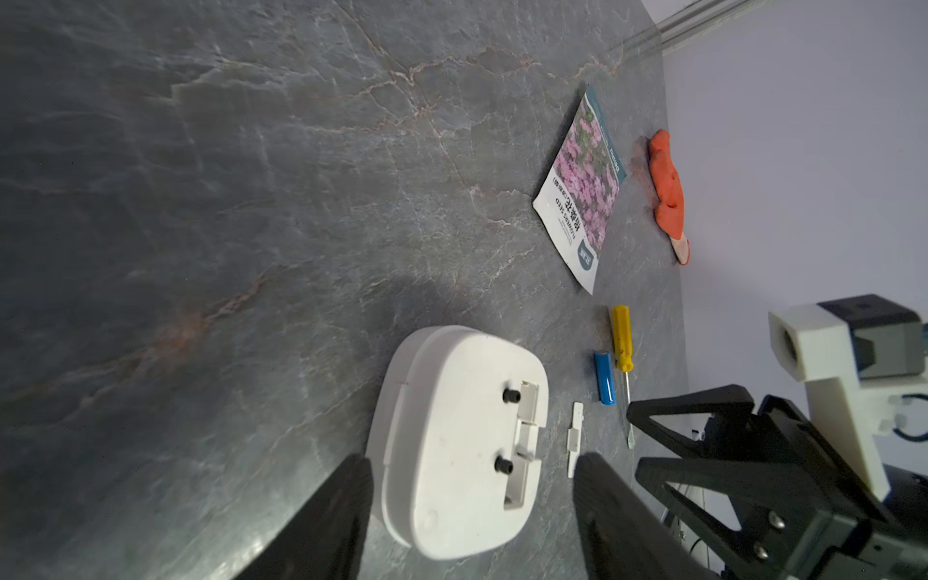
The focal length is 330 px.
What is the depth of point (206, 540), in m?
0.107
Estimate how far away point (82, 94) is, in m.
0.093
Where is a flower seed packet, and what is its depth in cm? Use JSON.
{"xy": [572, 204], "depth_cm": 28.4}
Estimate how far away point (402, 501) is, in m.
0.124
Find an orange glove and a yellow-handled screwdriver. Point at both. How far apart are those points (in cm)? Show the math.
Orange glove: pixel (672, 210), depth ≈ 50.4 cm
Yellow-handled screwdriver: pixel (623, 343), depth ≈ 34.4 cm
Gap in the image plane ≈ 22.5 cm
Depth gap = 50.4 − 34.4 = 16.0 cm
Straight-line distance = √(gap in the image plane² + depth gap²) = √(22.5² + 16.0²) = 27.6 cm
